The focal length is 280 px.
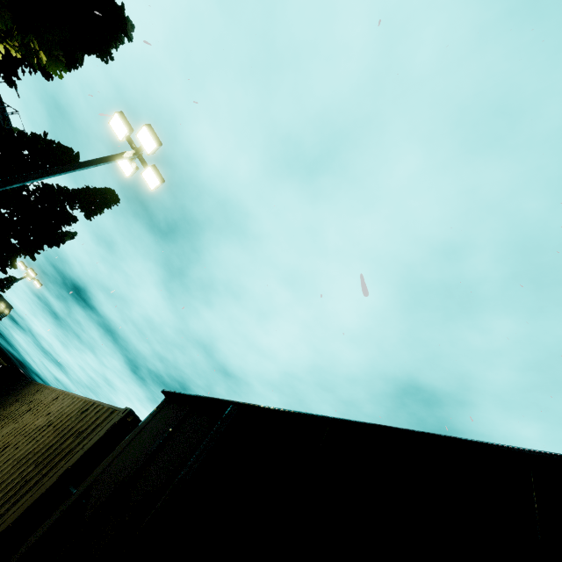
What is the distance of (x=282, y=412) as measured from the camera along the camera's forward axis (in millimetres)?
2420

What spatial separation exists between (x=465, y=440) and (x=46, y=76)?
28713 millimetres

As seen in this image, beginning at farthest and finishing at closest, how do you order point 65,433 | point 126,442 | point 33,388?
point 33,388
point 65,433
point 126,442

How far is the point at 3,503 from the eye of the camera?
396cm

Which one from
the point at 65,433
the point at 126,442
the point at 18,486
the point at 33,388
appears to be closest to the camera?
the point at 126,442

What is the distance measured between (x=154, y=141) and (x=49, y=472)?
8.56m

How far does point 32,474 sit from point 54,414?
228 cm

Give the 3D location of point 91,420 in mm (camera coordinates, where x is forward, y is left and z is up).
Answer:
(5043, 3396, -2498)

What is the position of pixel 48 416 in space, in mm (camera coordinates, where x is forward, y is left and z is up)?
(6191, 5118, -2989)

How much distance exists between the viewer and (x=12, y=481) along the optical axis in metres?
4.42

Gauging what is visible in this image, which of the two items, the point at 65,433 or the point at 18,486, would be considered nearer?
the point at 18,486

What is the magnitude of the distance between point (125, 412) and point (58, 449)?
1.40m

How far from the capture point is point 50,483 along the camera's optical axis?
3730 mm

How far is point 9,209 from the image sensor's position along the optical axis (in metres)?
21.7

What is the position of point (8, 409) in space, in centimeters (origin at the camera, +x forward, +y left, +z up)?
(843, 818, -386)

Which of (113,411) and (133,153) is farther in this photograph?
(133,153)

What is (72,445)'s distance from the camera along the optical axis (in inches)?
176

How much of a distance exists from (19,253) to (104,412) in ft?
113

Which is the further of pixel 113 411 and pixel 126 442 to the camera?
pixel 113 411

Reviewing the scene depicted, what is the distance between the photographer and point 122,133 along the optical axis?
9297mm

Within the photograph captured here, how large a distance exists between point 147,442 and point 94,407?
3.19 metres

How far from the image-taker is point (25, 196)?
20812 mm

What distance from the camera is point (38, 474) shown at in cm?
424
